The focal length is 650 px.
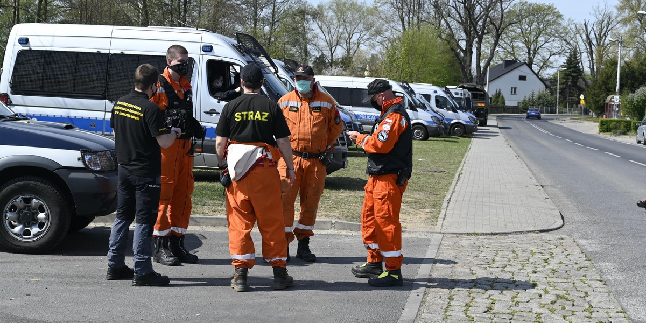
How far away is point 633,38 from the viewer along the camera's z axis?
5666 centimetres

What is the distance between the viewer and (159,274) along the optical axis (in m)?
5.57

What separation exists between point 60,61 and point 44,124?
16.4 feet

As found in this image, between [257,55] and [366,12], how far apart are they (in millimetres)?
55095

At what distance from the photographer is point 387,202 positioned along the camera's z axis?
18.6 feet

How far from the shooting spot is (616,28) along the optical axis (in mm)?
71062

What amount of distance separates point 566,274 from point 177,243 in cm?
384

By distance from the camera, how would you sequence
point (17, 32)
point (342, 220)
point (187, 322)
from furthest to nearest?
point (17, 32) > point (342, 220) > point (187, 322)

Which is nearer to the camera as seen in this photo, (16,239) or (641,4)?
(16,239)

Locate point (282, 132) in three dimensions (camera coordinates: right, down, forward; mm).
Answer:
(-342, -242, 5438)

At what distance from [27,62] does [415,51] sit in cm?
4608

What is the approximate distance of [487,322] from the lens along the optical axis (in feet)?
15.6

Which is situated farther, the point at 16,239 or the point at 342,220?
the point at 342,220

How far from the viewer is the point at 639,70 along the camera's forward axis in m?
60.5

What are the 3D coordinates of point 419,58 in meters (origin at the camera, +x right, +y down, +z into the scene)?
(8.30, -8.86, 55.56)

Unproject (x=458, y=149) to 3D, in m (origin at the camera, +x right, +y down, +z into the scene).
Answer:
(5.22, -0.47, 24.86)

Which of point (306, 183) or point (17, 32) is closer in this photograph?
point (306, 183)

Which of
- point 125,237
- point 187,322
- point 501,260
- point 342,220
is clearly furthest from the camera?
point 342,220

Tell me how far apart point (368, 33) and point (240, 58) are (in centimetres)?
5585

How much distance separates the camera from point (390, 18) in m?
61.1

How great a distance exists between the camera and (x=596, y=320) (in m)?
4.90

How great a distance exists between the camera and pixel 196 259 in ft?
21.1

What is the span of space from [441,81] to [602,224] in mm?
49100
